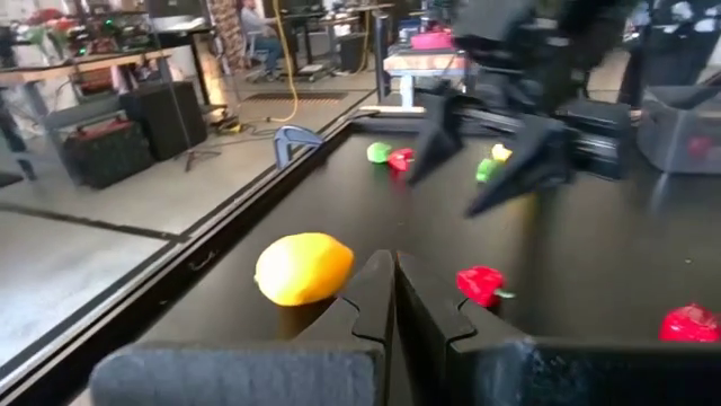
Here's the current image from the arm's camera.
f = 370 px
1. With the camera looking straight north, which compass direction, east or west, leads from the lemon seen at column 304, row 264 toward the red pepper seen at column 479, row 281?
east
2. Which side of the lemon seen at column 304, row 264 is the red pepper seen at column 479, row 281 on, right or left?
right
